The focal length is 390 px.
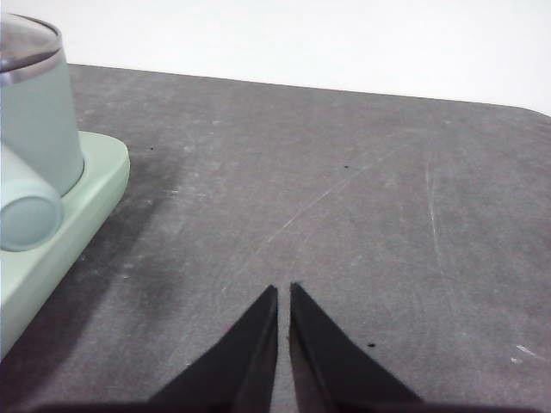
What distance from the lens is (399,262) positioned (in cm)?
31.7

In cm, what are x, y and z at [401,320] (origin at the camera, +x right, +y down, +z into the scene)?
(8.2, 7.9, 26.8)

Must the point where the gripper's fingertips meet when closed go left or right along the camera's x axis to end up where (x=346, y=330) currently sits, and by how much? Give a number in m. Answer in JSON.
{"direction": "right", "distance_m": 0.041}

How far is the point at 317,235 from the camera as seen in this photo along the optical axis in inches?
13.27

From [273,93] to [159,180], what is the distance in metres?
0.32

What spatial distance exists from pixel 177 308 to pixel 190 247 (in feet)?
0.20

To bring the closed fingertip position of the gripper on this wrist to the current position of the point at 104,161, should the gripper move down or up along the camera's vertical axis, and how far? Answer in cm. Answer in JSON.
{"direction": "up", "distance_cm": 6.4}

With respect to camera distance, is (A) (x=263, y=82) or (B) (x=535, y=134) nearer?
(B) (x=535, y=134)

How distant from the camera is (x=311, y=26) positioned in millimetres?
637

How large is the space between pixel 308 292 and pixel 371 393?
0.22 m

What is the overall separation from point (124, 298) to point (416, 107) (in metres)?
0.55

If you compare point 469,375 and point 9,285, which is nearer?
point 9,285

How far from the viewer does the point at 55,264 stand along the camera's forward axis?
22.5 cm

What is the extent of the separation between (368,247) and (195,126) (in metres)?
0.29

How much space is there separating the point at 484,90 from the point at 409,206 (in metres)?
0.42

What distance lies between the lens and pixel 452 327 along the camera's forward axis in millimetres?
266

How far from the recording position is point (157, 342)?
0.24 metres

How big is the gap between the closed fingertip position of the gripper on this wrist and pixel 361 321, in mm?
158

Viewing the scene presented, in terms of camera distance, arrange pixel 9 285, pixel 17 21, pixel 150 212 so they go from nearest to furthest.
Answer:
1. pixel 9 285
2. pixel 17 21
3. pixel 150 212

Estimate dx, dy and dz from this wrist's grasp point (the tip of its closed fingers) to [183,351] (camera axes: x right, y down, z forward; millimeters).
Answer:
(-60, 58, 110)

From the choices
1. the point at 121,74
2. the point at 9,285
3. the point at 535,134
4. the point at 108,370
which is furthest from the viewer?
the point at 121,74

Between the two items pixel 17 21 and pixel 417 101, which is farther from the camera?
pixel 417 101

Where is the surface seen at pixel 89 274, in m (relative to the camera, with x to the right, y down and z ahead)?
(-0.137, 0.049, 0.277)

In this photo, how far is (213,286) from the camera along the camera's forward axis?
0.28m

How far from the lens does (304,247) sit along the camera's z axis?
32.2 centimetres

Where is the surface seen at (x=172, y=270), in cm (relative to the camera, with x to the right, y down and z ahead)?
(-8.1, 4.8, 28.7)

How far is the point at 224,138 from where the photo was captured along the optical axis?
0.48m
